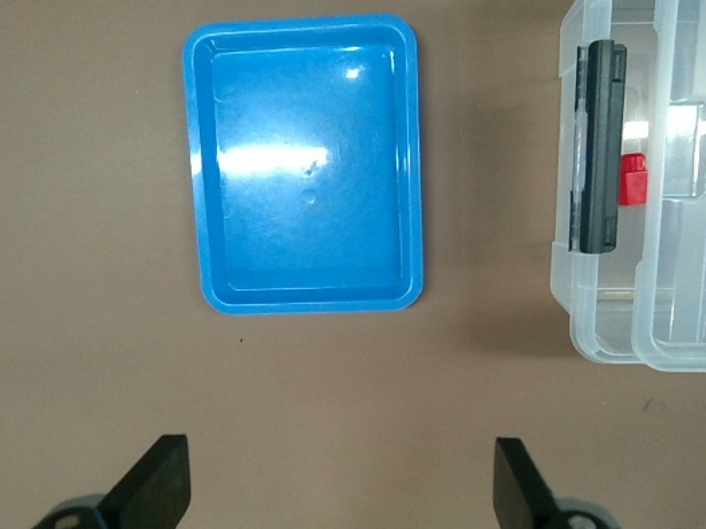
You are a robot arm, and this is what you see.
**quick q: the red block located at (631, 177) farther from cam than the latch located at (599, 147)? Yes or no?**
Yes

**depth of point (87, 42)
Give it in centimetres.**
Approx. 62.0 cm

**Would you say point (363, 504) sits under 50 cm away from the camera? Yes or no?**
No

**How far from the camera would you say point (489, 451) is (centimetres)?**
Approx. 65.5 cm

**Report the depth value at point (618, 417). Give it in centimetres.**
Approx. 63.7 cm

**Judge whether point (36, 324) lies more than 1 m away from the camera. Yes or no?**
No

